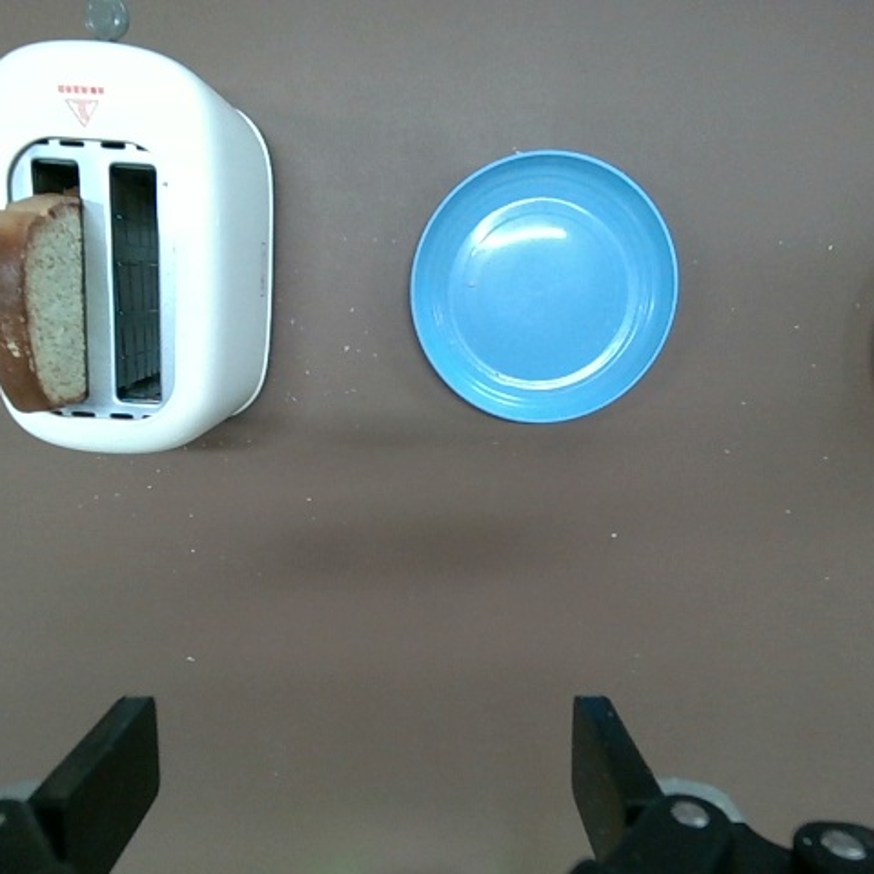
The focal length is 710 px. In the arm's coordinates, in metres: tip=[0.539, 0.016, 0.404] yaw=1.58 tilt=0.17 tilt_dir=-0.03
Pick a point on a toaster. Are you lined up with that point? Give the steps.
Toaster: pixel (190, 239)
Spot straight below the gripper: (402, 393)
Offset right in the image ≈ -0.109 m
Offset up in the image ≈ 0.115 m
Image right, in the arm's axes = (cos(yaw), sin(yaw)) = (cos(1.58), sin(1.58)) = (-0.009, 1.000)
Image up, in the arm's axes = (-sin(yaw), cos(yaw)) = (-1.000, -0.009)
Move = offset right × image right + offset up × image up = -0.109 × (-0.009, 1.000) + 0.115 × (-1.000, -0.009) = (-0.114, -0.110) m
New position = tip + move = (0.539, 0.016) + (-0.114, -0.110) = (0.425, -0.094) m
Distance to move = √((-0.114)² + (-0.110)²) = 0.158 m
Lined up (within 0.02 m)? 0.158 ≥ 0.02, so no
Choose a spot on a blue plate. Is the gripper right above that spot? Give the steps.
Blue plate: pixel (547, 284)
Spot straight below the gripper: (402, 393)
Offset right in the image ≈ 0.112 m
Offset up in the image ≈ 0.083 m
Image right, in the arm's axes = (cos(yaw), sin(yaw)) = (cos(1.58), sin(1.58)) = (-0.009, 1.000)
Image up, in the arm's axes = (-sin(yaw), cos(yaw)) = (-1.000, -0.009)
Move = offset right × image right + offset up × image up = 0.112 × (-0.009, 1.000) + 0.083 × (-1.000, -0.009) = (-0.084, 0.111) m
New position = tip + move = (0.539, 0.016) + (-0.084, 0.111) = (0.455, 0.127) m
Distance to move = √((-0.084)² + 0.111²) = 0.139 m
Lined up (within 0.02 m)? 0.139 ≥ 0.02, so no
